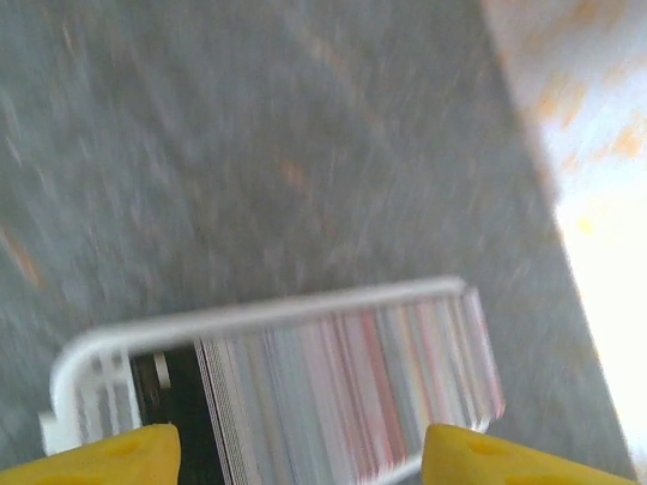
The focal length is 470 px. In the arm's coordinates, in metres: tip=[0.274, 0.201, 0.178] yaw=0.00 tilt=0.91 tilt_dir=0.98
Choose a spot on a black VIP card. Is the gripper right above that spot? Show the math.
Black VIP card: at (168, 376)
Going straight down, the gripper lands at: (104, 418)
Gap right in the picture ≈ 0.015 m
Gap up in the picture ≈ 0.019 m
Picture right, in the arm's axes = (cos(yaw), sin(yaw)) = (cos(0.00), sin(0.00)) = (1.000, 0.000)
Picture up, in the arm's axes = (-sin(yaw), cos(yaw)) = (0.000, 1.000)
Move = gap right · picture right + gap up · picture up = 0.015 · (1.000, 0.000) + 0.019 · (0.000, 1.000) = (0.015, 0.019) m
New position = tip + move = (0.274, 0.201) + (0.015, 0.019) = (0.289, 0.220) m
Distance to move = √(0.015² + 0.019²) = 0.024 m
Lined up (within 0.02 m)? 0.024 ≥ 0.02, so no
